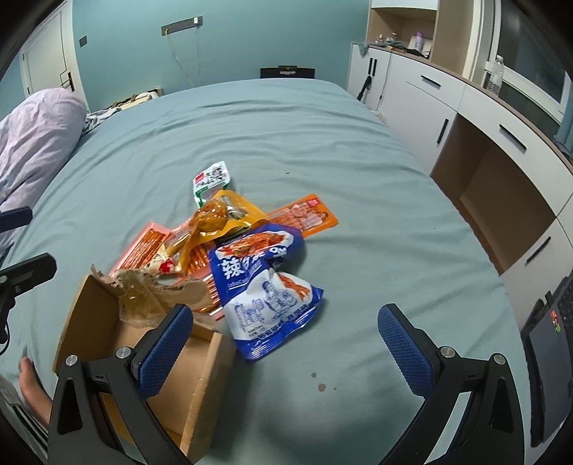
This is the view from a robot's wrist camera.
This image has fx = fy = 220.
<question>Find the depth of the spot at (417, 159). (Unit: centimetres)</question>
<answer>41.2 centimetres.</answer>
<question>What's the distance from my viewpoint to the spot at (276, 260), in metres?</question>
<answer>0.219 metres.</answer>
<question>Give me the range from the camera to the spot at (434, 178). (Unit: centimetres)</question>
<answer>90.9 centimetres.</answer>
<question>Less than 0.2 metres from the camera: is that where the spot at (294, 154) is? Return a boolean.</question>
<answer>False</answer>
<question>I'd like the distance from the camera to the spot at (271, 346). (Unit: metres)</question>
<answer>0.193 metres.</answer>
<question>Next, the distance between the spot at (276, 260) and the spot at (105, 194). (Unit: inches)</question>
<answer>15.0 inches.</answer>
